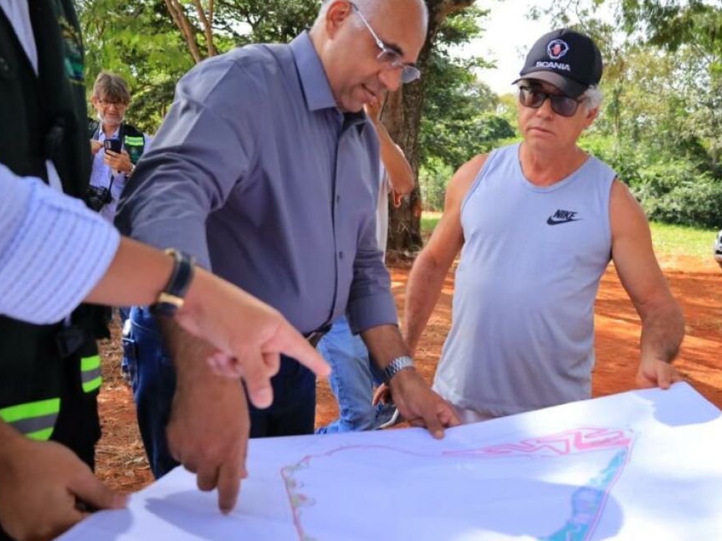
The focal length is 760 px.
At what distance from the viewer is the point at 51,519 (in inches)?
42.4

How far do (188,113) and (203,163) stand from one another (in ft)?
0.56

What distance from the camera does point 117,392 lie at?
19.5ft

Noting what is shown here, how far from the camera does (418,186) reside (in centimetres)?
1447

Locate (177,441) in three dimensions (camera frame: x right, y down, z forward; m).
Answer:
(-0.30, 0.28, 1.27)

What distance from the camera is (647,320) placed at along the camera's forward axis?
2.22 meters

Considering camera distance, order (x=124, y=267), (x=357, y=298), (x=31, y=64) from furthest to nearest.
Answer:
(x=357, y=298), (x=31, y=64), (x=124, y=267)

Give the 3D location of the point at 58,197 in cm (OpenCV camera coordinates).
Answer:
(-33, -8, 85)

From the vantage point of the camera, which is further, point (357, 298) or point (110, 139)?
point (110, 139)

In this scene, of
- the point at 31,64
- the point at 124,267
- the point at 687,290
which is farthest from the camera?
the point at 687,290

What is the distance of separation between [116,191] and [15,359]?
4580mm

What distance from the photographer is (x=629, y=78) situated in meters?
34.7

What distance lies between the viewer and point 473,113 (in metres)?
24.0

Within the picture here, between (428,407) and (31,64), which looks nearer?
(31,64)

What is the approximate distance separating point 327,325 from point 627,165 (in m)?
33.0

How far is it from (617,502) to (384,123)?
9.53 m

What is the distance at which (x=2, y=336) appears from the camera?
1.19 meters

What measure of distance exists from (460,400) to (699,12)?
475 inches

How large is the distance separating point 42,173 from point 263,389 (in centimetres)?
60

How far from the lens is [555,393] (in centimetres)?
235

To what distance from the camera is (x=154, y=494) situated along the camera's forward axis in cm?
130

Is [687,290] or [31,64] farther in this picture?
[687,290]

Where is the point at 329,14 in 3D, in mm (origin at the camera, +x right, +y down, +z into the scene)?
(-82, -664, 1953)
